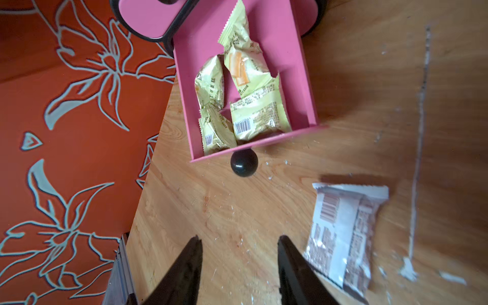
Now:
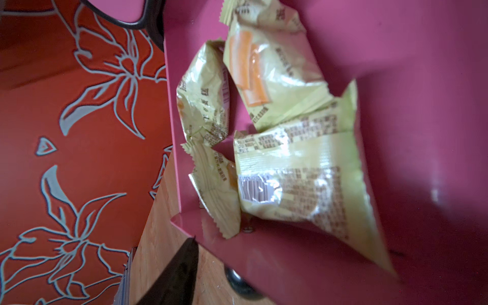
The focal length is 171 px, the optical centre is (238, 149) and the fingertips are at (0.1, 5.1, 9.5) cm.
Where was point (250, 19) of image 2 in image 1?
[239, 46]
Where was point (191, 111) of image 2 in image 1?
[202, 92]
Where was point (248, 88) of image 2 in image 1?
[239, 77]
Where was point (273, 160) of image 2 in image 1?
[251, 108]
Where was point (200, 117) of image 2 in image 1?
[207, 96]
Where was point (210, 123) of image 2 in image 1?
[213, 100]
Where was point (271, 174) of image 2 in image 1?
[251, 116]
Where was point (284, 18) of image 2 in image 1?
[253, 46]
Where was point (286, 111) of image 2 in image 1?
[256, 86]
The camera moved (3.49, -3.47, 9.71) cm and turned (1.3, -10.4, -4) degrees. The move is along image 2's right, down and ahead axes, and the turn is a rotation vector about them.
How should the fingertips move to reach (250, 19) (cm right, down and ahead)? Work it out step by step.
Match in image 1: (239, 46)
Lens distortion: small, but non-square pixels can throw off triangulation
Depth ≈ 8.2 cm
Right of the camera ≈ 0.5 cm
Down from the camera ≈ -5.8 cm
Offset = (right, down, depth) − fingertips = (0.5, -5.8, 8.2) − (0.1, 5.1, 9.5) = (0.4, -10.9, -1.3) cm
Is that point where the fingertips would close? no
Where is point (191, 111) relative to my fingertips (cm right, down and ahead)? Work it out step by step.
Match in image 1: (202, 92)
Lens distortion: small
With the camera's turn undone = (202, 92) rotated by (-1.3, 10.4, 4) degrees = (237, 96)
Shift in x = 237 − 191 = 46 px
Pixels from centre = 237 − 238 = -1 px
Depth = (focal length × move right − pixels from centre × move ahead) / shift = (171 × 3.49 − (-1) × 9.71) / 46 = (596.79 − (-9.71)) / 46 = 606.5 / 46 = 13.2 cm
Right of the camera ≈ -3.7 cm
Down from the camera ≈ -2.7 cm
Offset = (right, down, depth) − fingertips = (-3.7, -2.7, 13.2) − (0.1, 5.1, 9.5) = (-3.8, -7.8, 3.7) cm
Is that point where the fingertips would close? no
